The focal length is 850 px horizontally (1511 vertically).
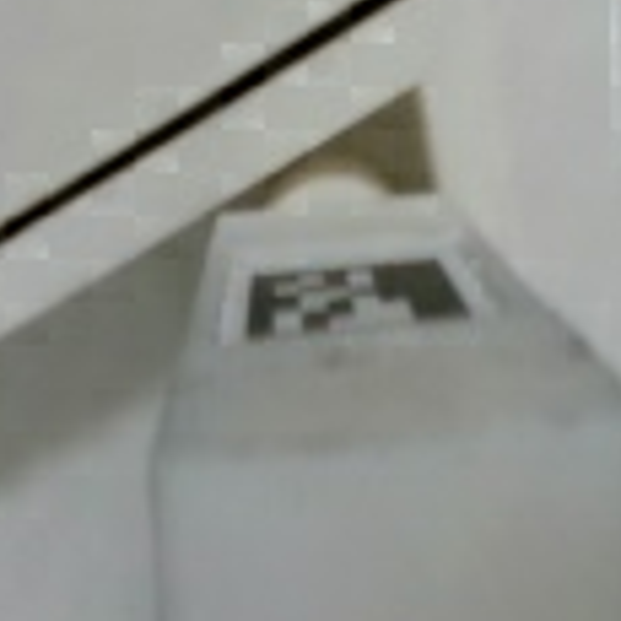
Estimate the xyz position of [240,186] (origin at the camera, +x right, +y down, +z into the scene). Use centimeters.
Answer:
(-1.0, -0.9, 11.6)

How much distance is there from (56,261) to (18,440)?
1.48 inches

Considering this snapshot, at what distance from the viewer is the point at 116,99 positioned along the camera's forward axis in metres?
0.116

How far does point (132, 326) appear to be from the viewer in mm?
145

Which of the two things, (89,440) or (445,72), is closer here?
(445,72)

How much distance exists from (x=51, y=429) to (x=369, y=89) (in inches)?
2.72

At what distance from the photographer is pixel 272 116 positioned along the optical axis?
4.51 inches

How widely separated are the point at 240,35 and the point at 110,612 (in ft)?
0.222

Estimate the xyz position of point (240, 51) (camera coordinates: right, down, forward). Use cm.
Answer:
(-0.9, -1.9, 11.4)

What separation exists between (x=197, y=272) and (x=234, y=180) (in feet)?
0.096

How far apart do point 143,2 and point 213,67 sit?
10 millimetres

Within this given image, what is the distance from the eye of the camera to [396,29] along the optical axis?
11.2 cm

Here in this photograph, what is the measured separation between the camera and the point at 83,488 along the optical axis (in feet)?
0.487

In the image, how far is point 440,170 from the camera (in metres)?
0.114

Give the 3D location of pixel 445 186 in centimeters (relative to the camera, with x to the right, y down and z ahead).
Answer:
(1.8, -0.9, 11.4)

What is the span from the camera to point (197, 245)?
0.142m

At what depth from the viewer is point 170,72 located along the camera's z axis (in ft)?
0.377

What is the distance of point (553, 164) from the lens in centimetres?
11.2
